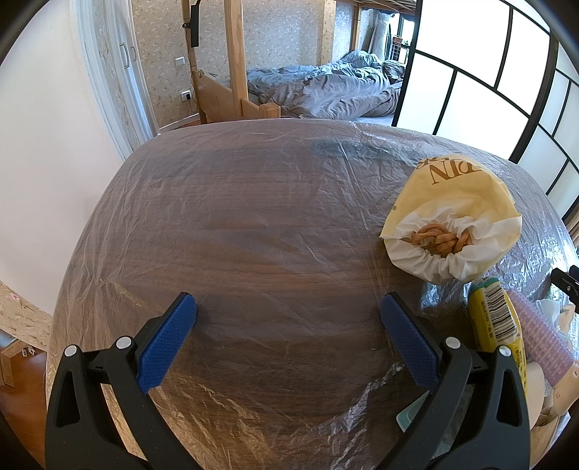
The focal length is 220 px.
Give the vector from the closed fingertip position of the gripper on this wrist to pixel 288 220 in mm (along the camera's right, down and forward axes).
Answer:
(1, -45, 21)

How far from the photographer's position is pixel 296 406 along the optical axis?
8.6cm

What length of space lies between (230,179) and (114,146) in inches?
10.50

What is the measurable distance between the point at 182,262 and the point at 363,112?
4.388 feet

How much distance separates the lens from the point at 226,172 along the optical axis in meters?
0.182

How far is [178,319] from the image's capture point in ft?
0.287

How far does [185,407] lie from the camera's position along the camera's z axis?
0.264 ft

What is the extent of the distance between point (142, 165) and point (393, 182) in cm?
25.9

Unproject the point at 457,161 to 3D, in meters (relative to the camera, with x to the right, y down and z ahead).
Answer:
(0.094, -0.041, 0.091)

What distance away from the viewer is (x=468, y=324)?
0.098 meters

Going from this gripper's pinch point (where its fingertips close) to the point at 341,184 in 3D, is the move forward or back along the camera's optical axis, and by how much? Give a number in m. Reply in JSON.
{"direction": "forward", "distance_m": 0.042}

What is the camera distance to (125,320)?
0.107m

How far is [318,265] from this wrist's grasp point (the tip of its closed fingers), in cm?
2.5

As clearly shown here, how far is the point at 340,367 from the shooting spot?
9.8 cm

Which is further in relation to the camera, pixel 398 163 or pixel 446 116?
pixel 446 116

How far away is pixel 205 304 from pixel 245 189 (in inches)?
3.66

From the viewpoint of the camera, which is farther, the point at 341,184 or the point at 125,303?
the point at 341,184

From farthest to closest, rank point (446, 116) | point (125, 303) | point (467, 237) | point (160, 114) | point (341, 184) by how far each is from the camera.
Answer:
point (160, 114) > point (446, 116) > point (341, 184) > point (125, 303) > point (467, 237)

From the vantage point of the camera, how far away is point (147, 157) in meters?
0.208

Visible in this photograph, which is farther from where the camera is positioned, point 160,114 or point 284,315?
point 160,114

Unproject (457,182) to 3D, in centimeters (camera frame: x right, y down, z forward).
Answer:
(9.3, -2.9, 9.2)

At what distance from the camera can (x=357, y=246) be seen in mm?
139

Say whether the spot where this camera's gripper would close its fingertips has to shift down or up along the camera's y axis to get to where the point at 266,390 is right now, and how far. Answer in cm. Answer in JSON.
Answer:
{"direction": "down", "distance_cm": 4.2}

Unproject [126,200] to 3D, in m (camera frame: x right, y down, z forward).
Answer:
(-0.153, -0.033, 0.169)

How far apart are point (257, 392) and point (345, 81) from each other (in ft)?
6.168

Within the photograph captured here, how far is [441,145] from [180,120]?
7.941 feet

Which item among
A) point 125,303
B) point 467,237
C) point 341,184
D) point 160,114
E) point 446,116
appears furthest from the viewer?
point 160,114
